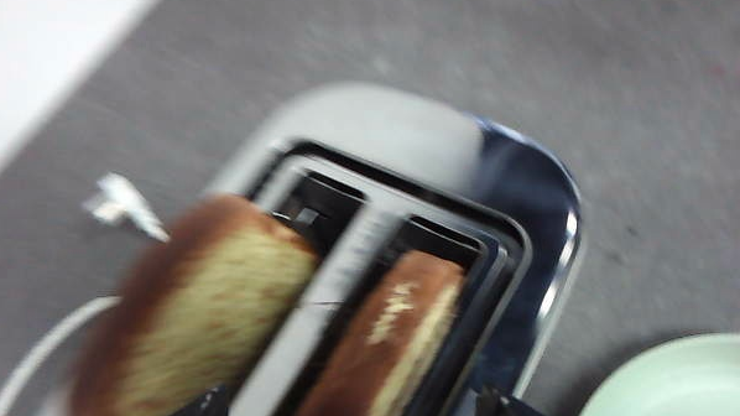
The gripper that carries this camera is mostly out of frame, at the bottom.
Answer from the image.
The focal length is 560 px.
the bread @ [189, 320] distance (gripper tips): 9.6 centimeters
